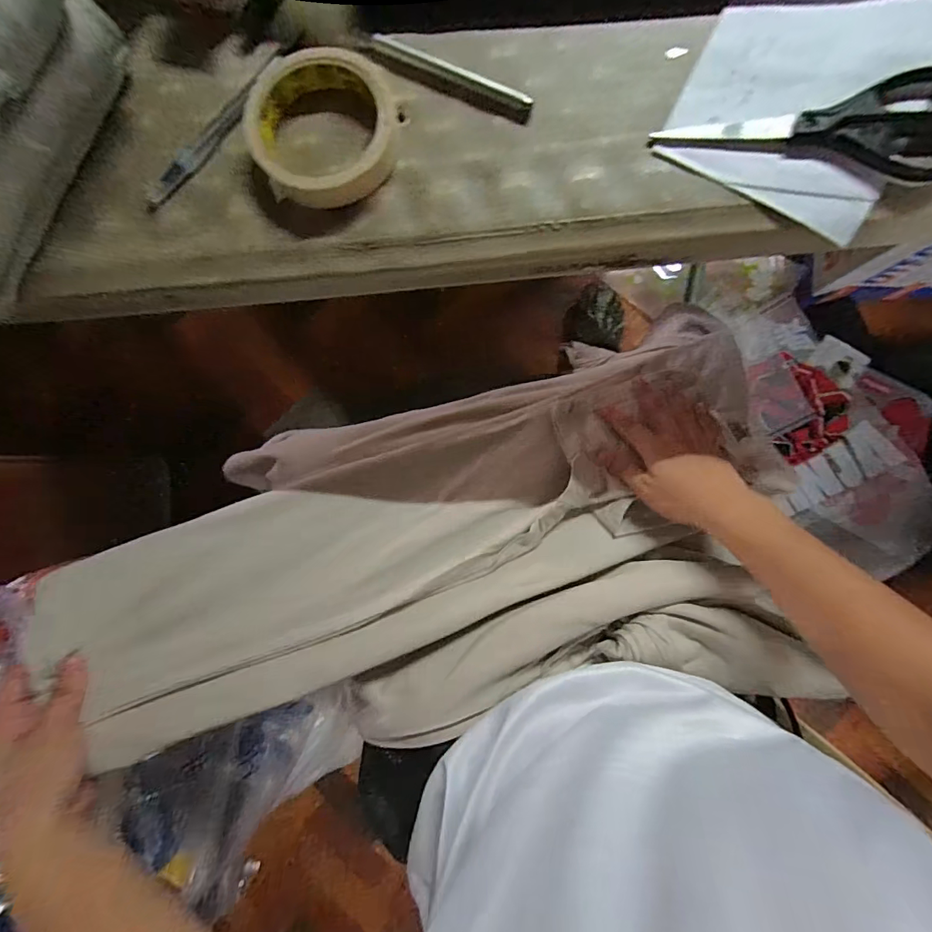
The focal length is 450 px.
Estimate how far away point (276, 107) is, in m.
0.278
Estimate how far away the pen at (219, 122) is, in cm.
29.6
